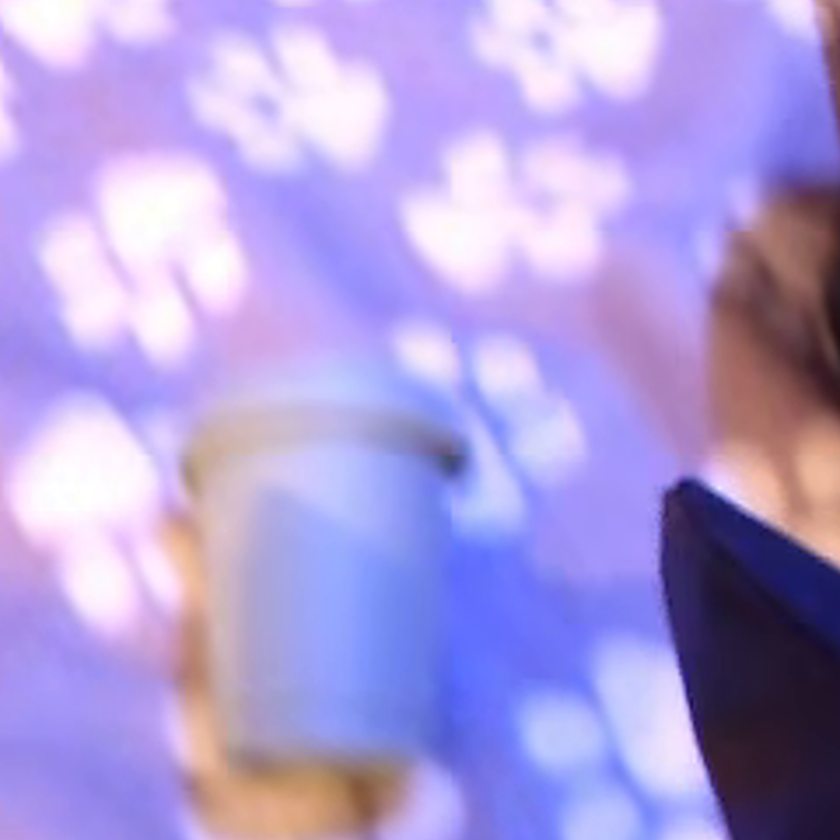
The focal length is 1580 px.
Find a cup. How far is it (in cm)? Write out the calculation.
Location: (323, 463)
Edge pixels: (325, 365), (325, 761)
Size in the image = 761 - 365 = 396 px
Physical size ≈ 4.3 cm
Distance from the camera = focal length * physical size / size in the image = 1580 * 4.3 / 396 = 17.2 cm
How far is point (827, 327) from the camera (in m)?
0.22
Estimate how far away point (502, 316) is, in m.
0.23
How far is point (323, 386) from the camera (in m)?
0.18
